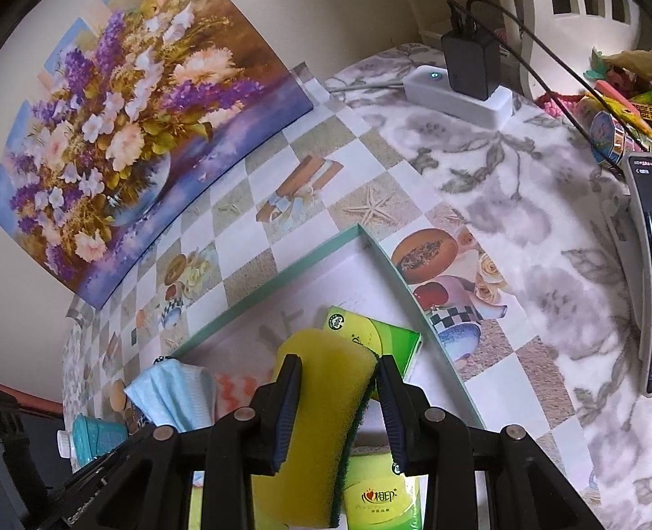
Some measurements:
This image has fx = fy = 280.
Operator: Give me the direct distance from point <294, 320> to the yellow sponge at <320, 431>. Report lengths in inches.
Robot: 5.0 in.
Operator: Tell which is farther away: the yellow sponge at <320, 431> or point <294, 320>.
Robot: Point <294, 320>.
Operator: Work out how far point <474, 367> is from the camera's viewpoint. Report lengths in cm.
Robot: 14.9 cm.
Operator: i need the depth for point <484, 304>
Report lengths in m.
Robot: 0.161 m.
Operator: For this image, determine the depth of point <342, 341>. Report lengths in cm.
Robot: 11.4 cm.
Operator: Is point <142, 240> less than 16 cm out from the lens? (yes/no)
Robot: No.
